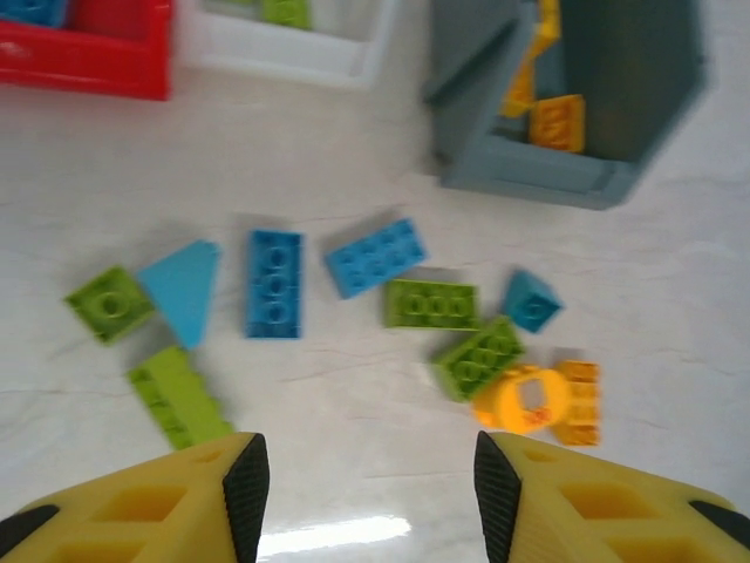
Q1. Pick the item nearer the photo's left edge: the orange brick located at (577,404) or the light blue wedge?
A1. the light blue wedge

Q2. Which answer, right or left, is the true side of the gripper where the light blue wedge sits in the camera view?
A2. left

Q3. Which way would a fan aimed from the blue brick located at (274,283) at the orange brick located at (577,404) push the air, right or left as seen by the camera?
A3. right

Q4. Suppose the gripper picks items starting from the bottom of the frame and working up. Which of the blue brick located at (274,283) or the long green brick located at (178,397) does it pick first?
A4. the long green brick

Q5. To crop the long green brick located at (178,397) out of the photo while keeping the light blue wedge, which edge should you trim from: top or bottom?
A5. bottom

